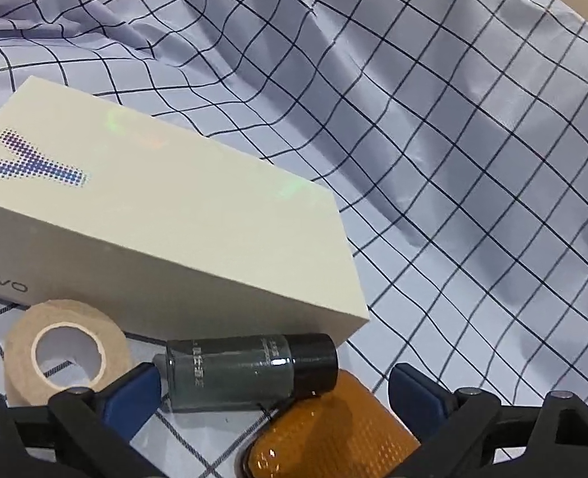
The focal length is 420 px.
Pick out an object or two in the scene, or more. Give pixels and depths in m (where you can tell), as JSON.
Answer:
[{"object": "small dark glass bottle", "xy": [245, 371]}, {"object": "white vivo phone box", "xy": [134, 228], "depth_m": 0.141}, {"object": "beige tape roll", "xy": [63, 356], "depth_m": 0.136}]

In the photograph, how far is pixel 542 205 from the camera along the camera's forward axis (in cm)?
30.7

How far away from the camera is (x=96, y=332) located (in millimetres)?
137

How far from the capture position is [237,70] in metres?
0.382

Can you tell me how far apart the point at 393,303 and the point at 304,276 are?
0.135 m

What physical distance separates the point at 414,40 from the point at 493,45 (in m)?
0.068

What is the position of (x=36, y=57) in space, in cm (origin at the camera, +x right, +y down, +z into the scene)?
(-18.7, -13.8, 24.5)

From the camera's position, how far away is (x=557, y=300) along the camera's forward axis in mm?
311

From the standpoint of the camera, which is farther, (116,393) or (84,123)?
(84,123)

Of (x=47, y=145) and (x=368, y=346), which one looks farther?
(x=368, y=346)

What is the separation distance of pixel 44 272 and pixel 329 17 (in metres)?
0.316

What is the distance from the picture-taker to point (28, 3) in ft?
0.851

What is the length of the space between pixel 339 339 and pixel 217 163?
0.100 m

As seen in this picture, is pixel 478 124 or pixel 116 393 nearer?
pixel 116 393

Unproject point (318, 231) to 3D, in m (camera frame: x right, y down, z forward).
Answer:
(0.012, -0.003, 0.205)

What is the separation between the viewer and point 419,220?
1.164 ft

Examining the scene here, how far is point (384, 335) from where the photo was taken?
26.1cm

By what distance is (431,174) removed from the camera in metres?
0.349
